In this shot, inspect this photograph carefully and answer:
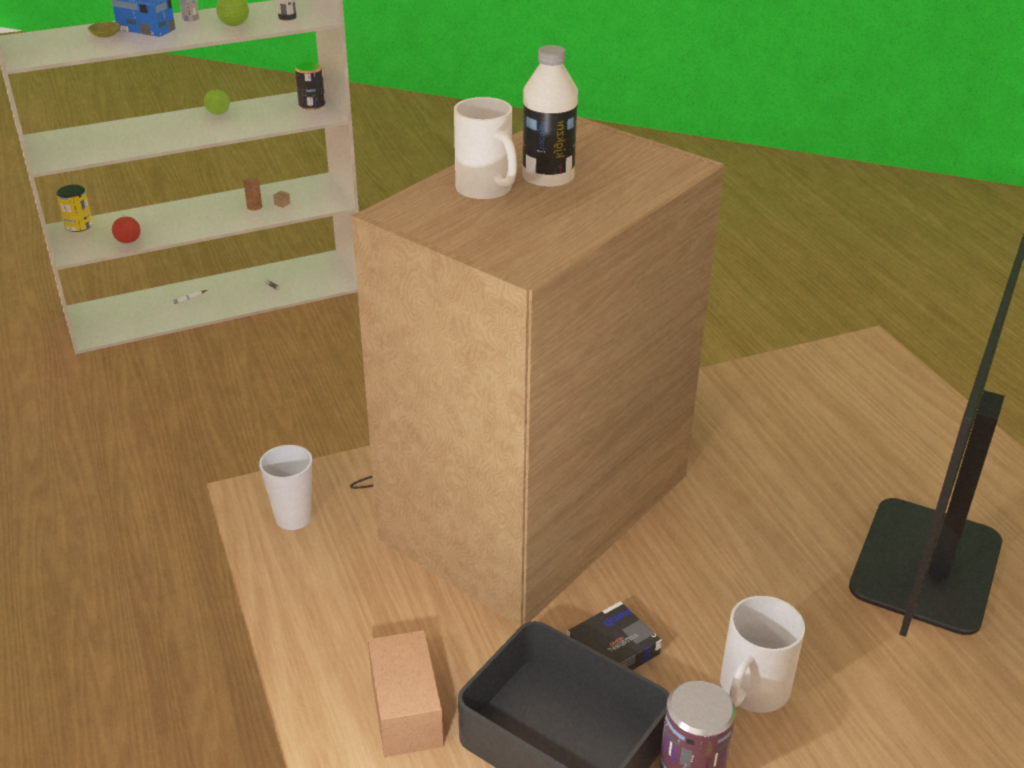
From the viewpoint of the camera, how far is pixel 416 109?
457.6 cm

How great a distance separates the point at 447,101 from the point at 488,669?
3.592 m

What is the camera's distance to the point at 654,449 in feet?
5.293

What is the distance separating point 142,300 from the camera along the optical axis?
3.409 m

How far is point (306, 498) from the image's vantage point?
1621mm

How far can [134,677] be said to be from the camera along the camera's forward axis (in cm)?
230.1

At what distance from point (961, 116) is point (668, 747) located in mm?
3326

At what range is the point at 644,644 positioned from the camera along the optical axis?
144.4 cm

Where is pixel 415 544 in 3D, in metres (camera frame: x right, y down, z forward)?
(-0.130, 0.216, 1.574)

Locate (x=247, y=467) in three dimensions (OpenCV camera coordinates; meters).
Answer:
(-0.637, 0.201, 2.819)

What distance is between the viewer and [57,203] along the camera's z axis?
3915 millimetres

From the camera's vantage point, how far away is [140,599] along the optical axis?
2.469m

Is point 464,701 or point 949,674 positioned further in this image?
point 949,674

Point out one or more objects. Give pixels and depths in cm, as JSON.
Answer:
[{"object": "mug", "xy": [484, 148], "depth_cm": 133.4}]

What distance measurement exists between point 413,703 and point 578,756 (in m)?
0.200

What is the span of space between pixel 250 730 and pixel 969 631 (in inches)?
52.39

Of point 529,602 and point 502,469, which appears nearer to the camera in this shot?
point 502,469
